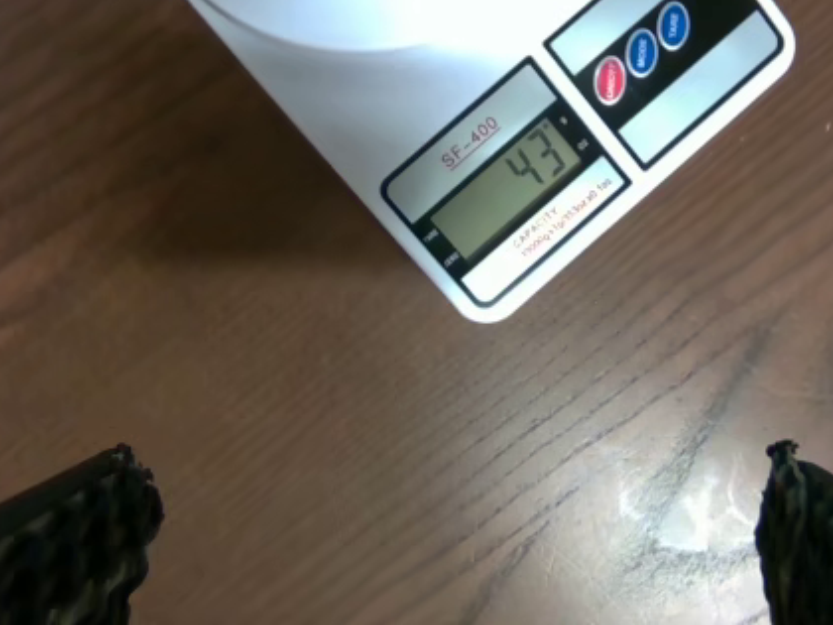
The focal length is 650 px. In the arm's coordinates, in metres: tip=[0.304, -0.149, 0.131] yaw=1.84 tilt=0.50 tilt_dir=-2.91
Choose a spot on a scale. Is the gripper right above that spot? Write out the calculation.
Scale: pixel (508, 56)
Spot straight below the gripper: (452, 377)
Error right in the image ≈ 0.016 m
Error up in the image ≈ 0.109 m
Image right, in the arm's axes = (cos(yaw), sin(yaw)) = (cos(1.84), sin(1.84)) = (-0.266, 0.964)
Image up, in the arm's axes = (-sin(yaw), cos(yaw)) = (-0.964, -0.266)
Move = error right * image right + error up * image up = 0.016 * (-0.266, 0.964) + 0.109 * (-0.964, -0.266) = (-0.109, -0.014) m
Target = tip + move = (0.304, -0.149) + (-0.109, -0.014) = (0.195, -0.163) m
Length of the move = sqrt((-0.109)^2 + (-0.014)^2) = 0.110 m
Lined up (within 0.02 m)? 0.110 >= 0.02, so no
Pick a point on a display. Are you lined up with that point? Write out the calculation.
Display: pixel (540, 159)
Spot straight below the gripper: (452, 377)
Error right in the image ≈ 0.028 m
Error up in the image ≈ 0.075 m
Image right, in the arm's axes = (cos(yaw), sin(yaw)) = (cos(1.84), sin(1.84)) = (-0.266, 0.964)
Image up, in the arm's axes = (-sin(yaw), cos(yaw)) = (-0.964, -0.266)
Move = error right * image right + error up * image up = 0.028 * (-0.266, 0.964) + 0.075 * (-0.964, -0.266) = (-0.080, 0.007) m
Target = tip + move = (0.304, -0.149) + (-0.080, 0.007) = (0.224, -0.142) m
Length of the move = sqrt((-0.080)^2 + 0.007^2) = 0.080 m
Lined up (within 0.02 m)? 0.080 >= 0.02, so no
